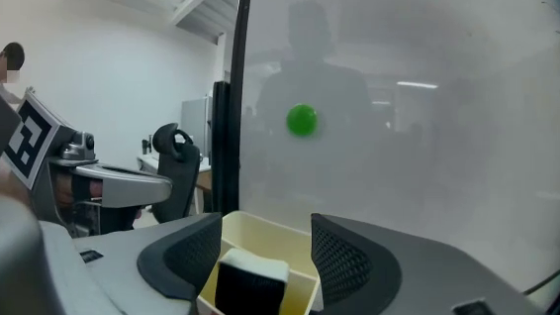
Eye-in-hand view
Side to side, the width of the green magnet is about 0.028 meters.
